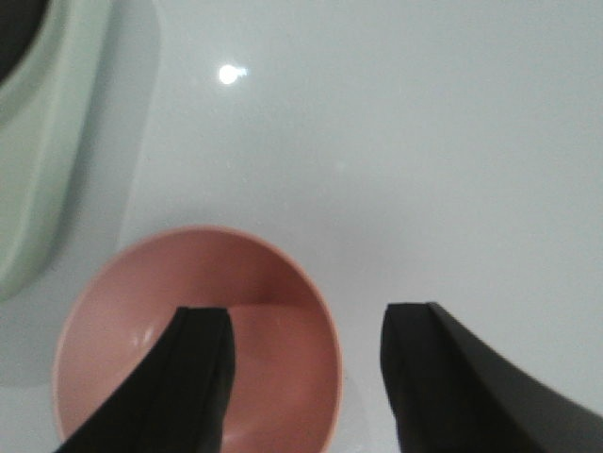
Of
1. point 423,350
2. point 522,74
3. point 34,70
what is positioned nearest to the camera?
point 423,350

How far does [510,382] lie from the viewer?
0.254 feet

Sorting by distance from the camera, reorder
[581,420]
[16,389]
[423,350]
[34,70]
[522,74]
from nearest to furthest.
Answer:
[581,420], [423,350], [34,70], [16,389], [522,74]

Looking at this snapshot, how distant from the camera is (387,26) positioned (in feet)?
1.014

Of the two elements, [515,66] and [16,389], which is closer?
[16,389]

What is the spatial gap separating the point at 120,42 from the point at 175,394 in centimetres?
29.4

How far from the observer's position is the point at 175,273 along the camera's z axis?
0.242m

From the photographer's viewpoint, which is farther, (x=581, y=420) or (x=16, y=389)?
(x=16, y=389)

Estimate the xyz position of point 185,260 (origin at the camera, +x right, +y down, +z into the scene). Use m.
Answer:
(-0.059, 0.023, 0.239)

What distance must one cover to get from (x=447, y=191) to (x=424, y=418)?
221 millimetres

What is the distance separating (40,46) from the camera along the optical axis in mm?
243

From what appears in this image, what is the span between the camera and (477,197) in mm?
282

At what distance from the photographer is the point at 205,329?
99 millimetres

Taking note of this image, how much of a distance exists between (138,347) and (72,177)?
120mm

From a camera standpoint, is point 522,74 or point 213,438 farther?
point 522,74

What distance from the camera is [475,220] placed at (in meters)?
0.279

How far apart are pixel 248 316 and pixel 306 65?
0.165m

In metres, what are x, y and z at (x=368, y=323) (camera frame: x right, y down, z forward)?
(0.041, 0.063, 0.271)

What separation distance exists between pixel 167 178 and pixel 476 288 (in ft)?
0.650

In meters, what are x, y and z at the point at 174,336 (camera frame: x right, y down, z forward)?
(-0.026, 0.025, 0.096)

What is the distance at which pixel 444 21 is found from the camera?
0.308 meters

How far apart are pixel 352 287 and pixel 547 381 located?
0.117m

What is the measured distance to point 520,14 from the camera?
1.006 ft
